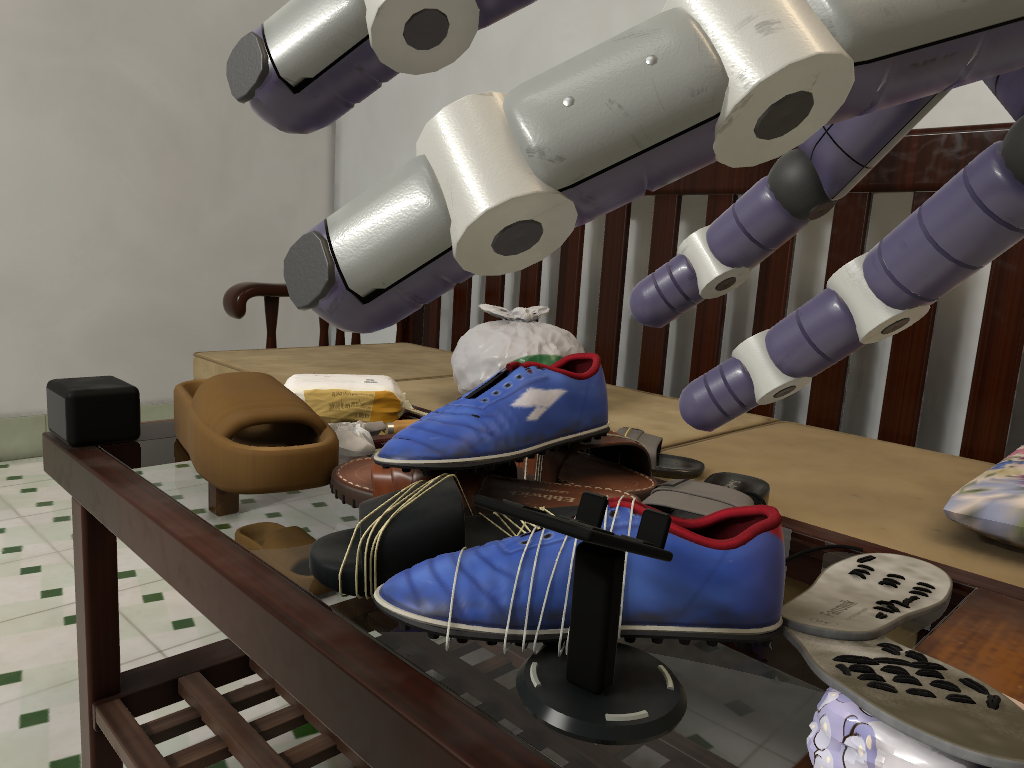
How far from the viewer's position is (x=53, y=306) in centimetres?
208.0

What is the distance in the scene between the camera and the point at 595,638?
1.192 ft

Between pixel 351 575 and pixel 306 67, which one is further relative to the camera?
pixel 351 575

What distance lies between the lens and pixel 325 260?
150 mm

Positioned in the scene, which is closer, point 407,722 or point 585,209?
point 585,209

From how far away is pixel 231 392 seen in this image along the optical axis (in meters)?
0.712

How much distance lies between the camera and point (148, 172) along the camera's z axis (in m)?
2.195

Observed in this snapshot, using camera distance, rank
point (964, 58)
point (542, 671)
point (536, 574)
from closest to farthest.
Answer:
point (964, 58), point (542, 671), point (536, 574)

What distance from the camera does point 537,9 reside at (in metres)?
1.901

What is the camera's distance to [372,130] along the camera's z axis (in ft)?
8.005

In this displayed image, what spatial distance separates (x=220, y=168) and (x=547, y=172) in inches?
97.11

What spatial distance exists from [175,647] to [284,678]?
2.846ft

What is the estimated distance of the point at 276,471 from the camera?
639mm

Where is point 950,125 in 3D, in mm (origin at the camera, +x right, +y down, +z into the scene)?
(741, -437, 1269)

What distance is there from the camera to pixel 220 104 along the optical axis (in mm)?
2307

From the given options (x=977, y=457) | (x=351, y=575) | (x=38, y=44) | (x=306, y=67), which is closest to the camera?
(x=306, y=67)

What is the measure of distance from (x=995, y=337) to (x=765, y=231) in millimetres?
1035

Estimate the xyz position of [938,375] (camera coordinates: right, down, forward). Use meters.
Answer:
(0.744, -0.015, 1.311)

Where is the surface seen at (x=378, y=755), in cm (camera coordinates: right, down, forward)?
(-6.7, 18.8, 37.9)

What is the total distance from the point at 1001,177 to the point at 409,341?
6.516 ft

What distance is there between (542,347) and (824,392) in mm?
525

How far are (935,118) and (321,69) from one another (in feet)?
4.611
